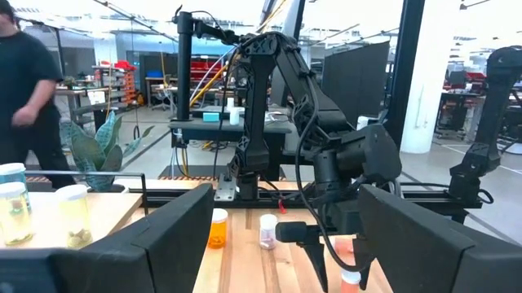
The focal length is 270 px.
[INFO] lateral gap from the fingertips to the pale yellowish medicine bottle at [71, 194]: Left 20.5 centimeters.
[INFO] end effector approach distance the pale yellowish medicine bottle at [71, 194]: 13.5 centimeters.
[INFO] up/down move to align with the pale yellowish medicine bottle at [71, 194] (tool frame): Down 7.9 centimeters.
